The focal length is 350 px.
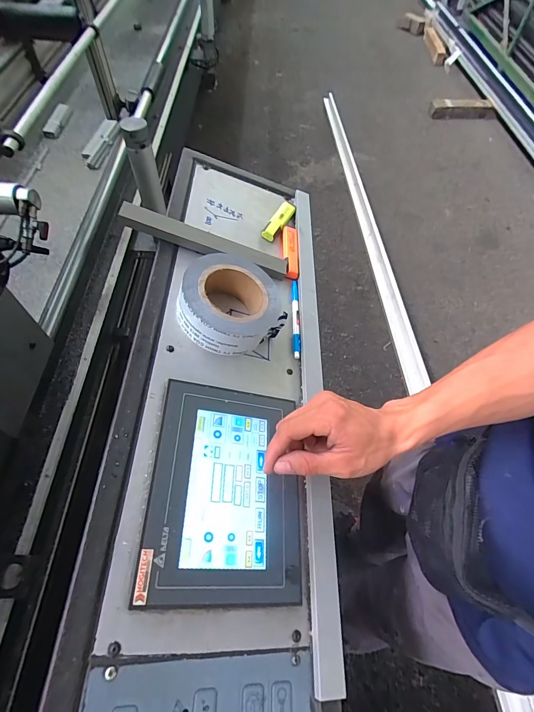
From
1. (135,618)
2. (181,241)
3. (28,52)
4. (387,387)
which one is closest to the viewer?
(135,618)

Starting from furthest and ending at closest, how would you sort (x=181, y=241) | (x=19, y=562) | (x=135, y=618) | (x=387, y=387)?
(x=387, y=387) → (x=19, y=562) → (x=181, y=241) → (x=135, y=618)

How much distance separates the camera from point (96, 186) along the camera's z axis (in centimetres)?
157.3

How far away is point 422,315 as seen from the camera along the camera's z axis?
180.7cm

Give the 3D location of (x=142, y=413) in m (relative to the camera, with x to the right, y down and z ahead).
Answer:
(-0.134, 0.062, 0.376)

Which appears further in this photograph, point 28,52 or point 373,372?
point 373,372

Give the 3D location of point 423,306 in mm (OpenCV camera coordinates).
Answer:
(821, -259, 1833)

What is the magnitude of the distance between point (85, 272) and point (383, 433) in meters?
1.116

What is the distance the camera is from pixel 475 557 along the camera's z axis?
39.4cm

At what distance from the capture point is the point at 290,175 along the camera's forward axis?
97.96 inches

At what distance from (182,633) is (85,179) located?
70.53 inches

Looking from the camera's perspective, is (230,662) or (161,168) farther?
(161,168)

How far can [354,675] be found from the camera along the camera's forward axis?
42.26 inches

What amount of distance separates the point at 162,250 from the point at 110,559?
375 millimetres

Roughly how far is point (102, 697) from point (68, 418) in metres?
0.697

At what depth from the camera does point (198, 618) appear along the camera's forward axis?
12.12 inches

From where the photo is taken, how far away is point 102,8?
51.95 inches

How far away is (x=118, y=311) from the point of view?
1125mm

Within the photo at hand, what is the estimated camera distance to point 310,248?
60.9 centimetres

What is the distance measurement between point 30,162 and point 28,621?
1.775 metres

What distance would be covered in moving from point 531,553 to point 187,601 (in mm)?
311

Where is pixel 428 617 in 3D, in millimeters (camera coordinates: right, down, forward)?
(229, 370, 493)
